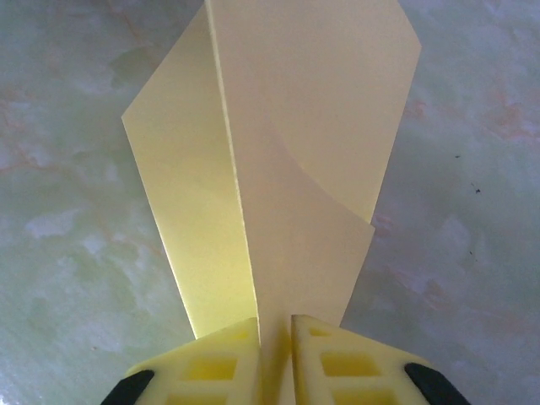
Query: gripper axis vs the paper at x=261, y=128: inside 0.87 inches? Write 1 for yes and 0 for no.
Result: 0
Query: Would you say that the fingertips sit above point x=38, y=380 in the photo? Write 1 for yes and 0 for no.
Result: 1
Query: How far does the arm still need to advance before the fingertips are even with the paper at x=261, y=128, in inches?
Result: about 2.2 inches
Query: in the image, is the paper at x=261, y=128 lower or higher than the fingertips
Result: higher
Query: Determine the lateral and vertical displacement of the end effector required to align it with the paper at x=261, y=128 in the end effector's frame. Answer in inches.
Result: 0.2 inches left; 1.8 inches up
